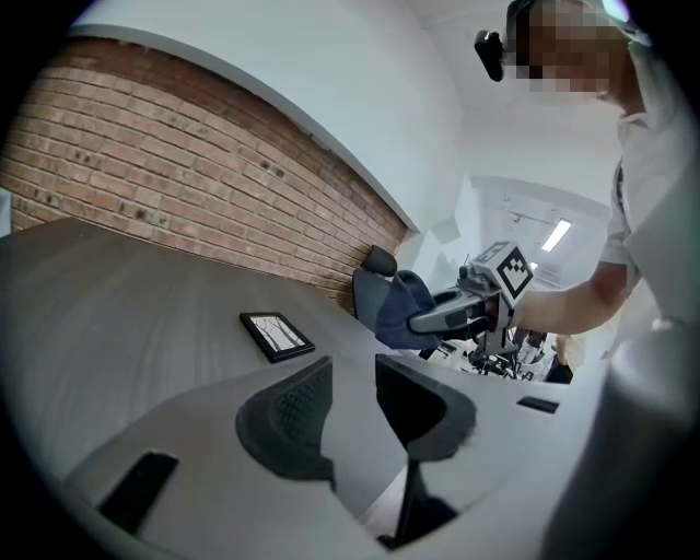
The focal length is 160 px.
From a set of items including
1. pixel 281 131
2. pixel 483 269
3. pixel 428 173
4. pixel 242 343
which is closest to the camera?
pixel 483 269

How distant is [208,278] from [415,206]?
4.071 ft

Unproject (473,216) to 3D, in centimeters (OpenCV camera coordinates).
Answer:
(188.2, -96.5, 215.8)

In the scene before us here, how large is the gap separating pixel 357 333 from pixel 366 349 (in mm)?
94

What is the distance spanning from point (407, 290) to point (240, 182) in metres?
0.720

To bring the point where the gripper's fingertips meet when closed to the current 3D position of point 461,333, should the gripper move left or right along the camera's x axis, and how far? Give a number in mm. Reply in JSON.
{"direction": "right", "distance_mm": 154}

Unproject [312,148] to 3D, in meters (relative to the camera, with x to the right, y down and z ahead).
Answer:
(-0.188, -0.609, 0.648)

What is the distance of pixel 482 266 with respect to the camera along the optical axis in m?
0.187

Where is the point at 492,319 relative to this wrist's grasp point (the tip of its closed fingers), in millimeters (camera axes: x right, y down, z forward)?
(177, 3, 66)

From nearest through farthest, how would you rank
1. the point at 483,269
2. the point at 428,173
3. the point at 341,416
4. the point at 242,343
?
the point at 483,269, the point at 341,416, the point at 242,343, the point at 428,173

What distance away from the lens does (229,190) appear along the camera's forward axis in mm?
511

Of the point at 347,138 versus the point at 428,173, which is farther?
the point at 428,173

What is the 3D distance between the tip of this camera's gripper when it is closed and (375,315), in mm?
956

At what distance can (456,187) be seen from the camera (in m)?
1.109

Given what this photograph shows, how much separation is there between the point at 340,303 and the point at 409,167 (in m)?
1.030

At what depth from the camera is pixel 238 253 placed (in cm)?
62.2

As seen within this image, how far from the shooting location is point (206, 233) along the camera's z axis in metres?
0.508

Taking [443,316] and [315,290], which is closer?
[443,316]

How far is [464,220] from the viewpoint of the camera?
4.277 feet

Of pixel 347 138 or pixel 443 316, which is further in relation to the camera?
pixel 347 138

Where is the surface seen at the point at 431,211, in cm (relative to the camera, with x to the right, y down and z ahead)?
(64.7, -54.2, 122.6)

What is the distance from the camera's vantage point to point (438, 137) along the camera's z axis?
100.4 cm

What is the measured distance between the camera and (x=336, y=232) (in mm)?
921

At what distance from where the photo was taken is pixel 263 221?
64.6 cm

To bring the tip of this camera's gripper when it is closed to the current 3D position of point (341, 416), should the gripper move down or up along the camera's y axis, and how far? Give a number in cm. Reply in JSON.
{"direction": "down", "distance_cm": 16.2}

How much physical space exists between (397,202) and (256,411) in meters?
1.104

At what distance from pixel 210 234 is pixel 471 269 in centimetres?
81.2
